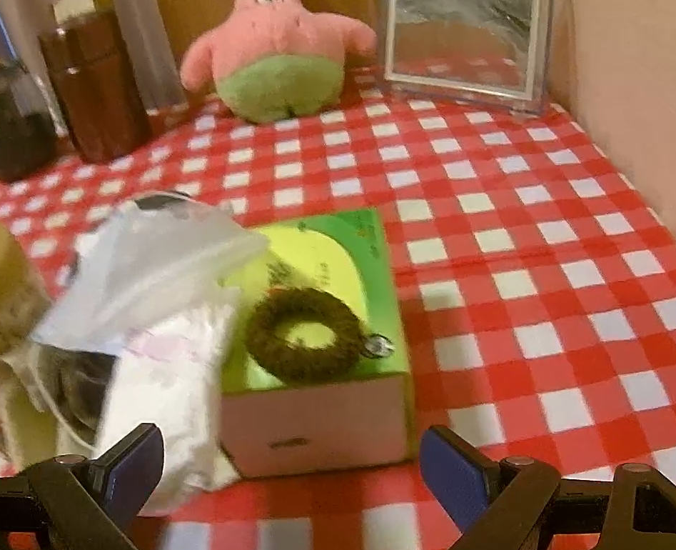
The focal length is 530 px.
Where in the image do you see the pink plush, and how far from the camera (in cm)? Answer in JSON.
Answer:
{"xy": [275, 41], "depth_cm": 57.6}

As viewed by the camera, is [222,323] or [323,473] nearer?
[222,323]

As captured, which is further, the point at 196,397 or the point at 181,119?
the point at 181,119

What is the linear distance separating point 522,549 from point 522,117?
1.886ft

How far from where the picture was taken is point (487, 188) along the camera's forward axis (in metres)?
0.47

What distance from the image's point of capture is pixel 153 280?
0.790ft

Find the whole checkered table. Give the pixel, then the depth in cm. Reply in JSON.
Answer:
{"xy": [578, 276], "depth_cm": 36.8}

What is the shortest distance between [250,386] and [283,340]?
0.082 ft

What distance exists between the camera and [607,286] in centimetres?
35.7

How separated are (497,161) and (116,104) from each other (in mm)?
473

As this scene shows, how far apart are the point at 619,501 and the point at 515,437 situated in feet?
0.70

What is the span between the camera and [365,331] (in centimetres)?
24.2

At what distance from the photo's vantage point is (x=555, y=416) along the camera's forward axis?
0.933 ft

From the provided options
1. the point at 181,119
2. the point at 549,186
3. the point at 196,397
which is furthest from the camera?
the point at 181,119

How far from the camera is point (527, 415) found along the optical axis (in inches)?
11.39

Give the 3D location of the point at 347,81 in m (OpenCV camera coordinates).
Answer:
(0.016, -0.269, 0.710)

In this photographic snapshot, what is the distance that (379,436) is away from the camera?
0.25 meters

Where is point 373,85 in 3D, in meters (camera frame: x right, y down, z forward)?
(0.051, -0.256, 0.692)

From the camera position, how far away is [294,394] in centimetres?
22.9
